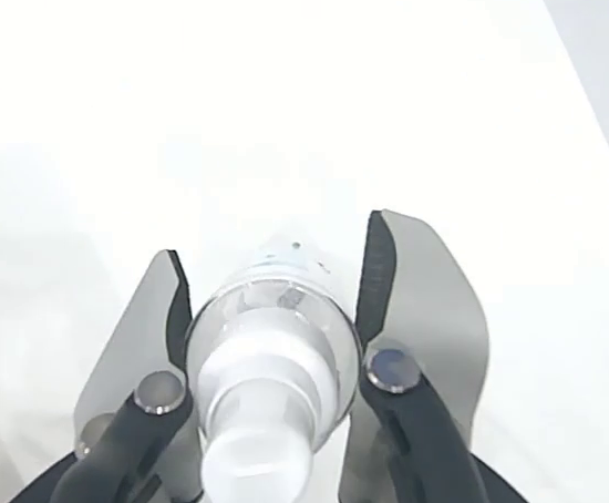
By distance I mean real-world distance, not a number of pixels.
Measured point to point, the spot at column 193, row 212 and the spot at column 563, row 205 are 14.8 cm apart.
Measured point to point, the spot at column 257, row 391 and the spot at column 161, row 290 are 4.1 cm apart.
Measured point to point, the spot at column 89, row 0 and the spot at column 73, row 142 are 6.0 cm apart.
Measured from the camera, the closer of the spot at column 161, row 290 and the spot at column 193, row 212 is the spot at column 161, row 290.
